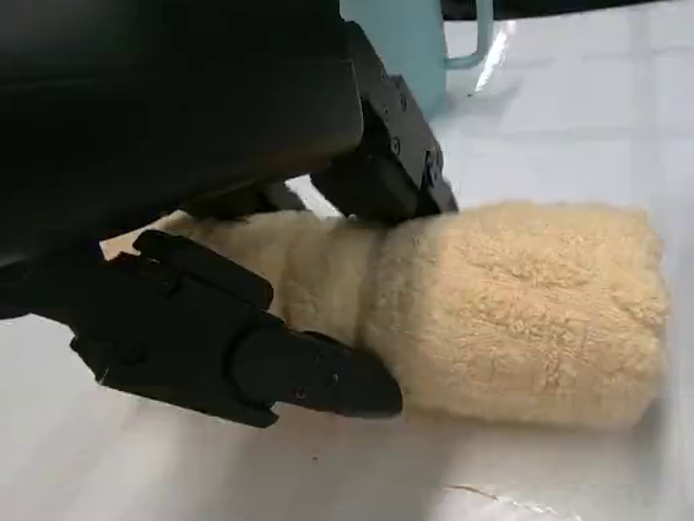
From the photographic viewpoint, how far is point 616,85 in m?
0.27

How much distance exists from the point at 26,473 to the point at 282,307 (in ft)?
0.44

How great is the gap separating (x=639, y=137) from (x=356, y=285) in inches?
7.22

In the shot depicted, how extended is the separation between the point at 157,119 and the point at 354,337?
8.3 cm

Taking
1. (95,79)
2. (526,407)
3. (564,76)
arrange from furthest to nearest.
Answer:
1. (564,76)
2. (526,407)
3. (95,79)

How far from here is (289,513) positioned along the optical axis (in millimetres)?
142

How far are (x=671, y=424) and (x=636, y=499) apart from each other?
2.5cm

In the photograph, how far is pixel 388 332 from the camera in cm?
12.6

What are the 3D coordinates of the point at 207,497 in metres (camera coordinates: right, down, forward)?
(-0.044, 0.076, 0.154)

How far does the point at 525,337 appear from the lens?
11.5 cm

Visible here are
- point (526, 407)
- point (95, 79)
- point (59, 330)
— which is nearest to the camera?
point (95, 79)

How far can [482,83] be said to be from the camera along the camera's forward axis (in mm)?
324

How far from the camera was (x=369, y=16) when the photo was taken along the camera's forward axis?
0.818 feet

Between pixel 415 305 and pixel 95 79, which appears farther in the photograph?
pixel 415 305

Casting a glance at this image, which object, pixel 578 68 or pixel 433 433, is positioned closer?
pixel 433 433

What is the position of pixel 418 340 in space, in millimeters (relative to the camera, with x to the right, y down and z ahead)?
(18, 20, 122)

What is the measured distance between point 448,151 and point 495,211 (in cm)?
14.6

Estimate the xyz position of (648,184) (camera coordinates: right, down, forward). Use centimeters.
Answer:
(13.0, -3.3, 20.2)

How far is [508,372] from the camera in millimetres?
116

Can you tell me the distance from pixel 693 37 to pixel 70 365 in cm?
39.4

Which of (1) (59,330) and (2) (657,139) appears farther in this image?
(1) (59,330)

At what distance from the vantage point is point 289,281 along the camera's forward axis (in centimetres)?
13.5

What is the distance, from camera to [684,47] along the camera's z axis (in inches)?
11.09
